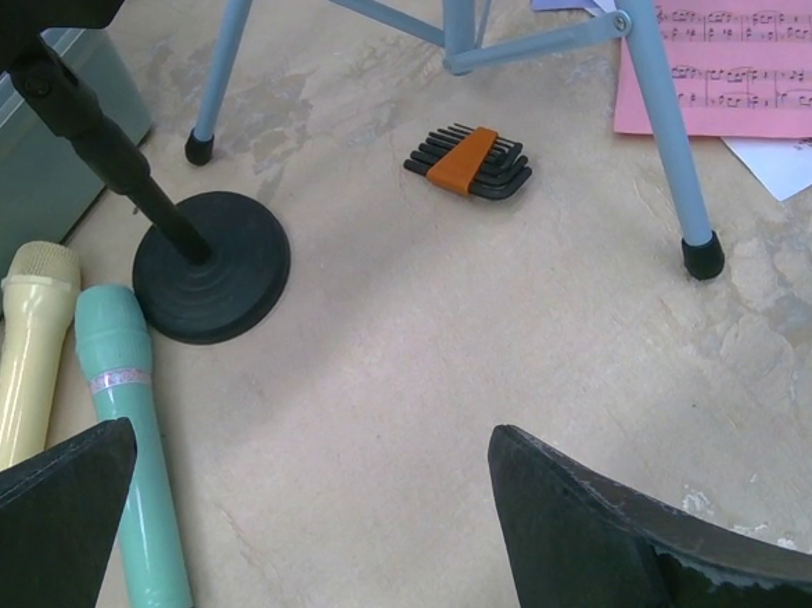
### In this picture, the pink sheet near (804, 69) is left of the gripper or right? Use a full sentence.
To line up with the pink sheet near (804, 69), the gripper must shift right.

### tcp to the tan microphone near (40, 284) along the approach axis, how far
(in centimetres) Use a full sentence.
The forward offset of the tan microphone near (40, 284) from the gripper's fingertips along the tool axis is 20.0 centimetres.

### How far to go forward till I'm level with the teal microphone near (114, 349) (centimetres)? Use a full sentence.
Moving straight along its axis, the tool tip reaches the level of the teal microphone near (114, 349) after 15.4 centimetres.

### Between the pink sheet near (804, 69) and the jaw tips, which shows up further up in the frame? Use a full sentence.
The pink sheet near (804, 69) is further up in the frame.

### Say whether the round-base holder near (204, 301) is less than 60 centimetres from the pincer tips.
Yes

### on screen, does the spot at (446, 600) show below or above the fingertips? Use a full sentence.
The spot at (446, 600) appears below the fingertips in the picture.

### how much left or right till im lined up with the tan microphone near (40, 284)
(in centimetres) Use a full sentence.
The lateral move that lines the hand up with the tan microphone near (40, 284) is 18.6 centimetres left.

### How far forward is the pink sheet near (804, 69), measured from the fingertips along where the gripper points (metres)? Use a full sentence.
To be level with the pink sheet near (804, 69), the gripper must still advance 0.284 metres.

